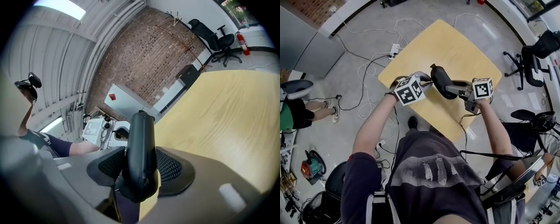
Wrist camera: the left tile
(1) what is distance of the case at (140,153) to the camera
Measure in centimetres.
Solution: 8.7cm
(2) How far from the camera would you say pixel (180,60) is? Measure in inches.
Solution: 52.1in
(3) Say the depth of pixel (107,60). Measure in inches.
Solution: 59.1in
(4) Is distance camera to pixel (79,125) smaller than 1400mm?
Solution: no
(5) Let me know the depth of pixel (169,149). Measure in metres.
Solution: 0.082m
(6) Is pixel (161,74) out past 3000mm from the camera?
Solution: no
